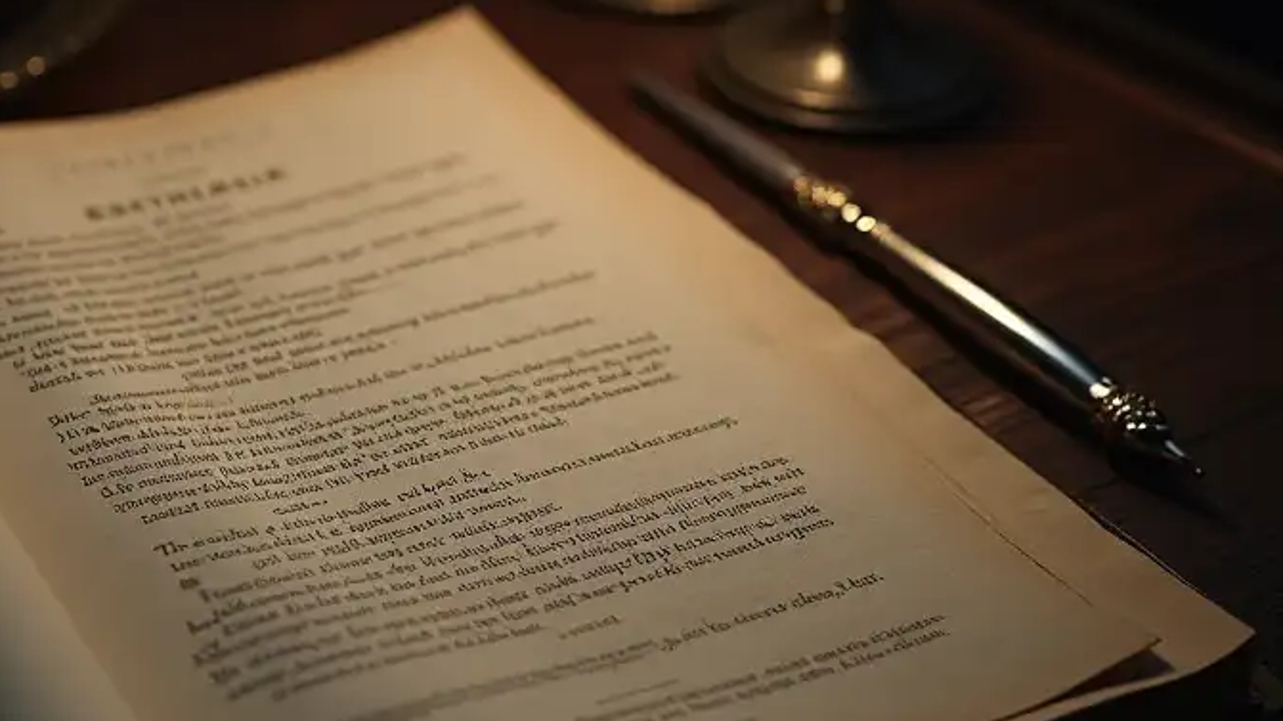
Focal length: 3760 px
the open manuscript page at (457,475) to the metal stand at (846,25) dist (centimetres): 20
